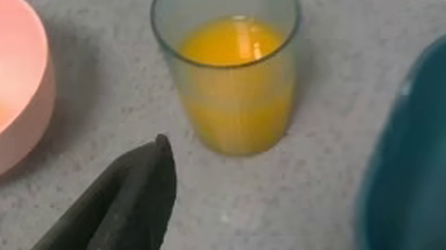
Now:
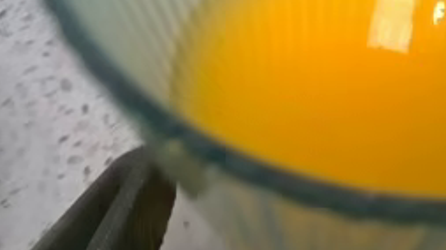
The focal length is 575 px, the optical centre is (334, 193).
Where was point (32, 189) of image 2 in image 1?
[120, 94]
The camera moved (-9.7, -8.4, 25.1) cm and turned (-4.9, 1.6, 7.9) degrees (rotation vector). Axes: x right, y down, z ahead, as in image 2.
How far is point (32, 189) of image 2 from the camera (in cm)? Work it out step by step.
Match in image 1: (120, 94)
Lens distortion: small
Corrected for the turn = (120, 94) rotated by (4.9, -1.6, -7.9) degrees = (82, 74)
Disparity in y = 74 - 189 = -115 px
Pixels from centre = 74 - 193 = -119 px
Depth = (focal length × move down - pixels from centre × move ahead) / disparity = (575 × (-8.4) - (-119) × 25.1) / (-115) = (-4830 - (-2986.9)) / (-115) = -1843.1 / (-115) = 16.0 cm
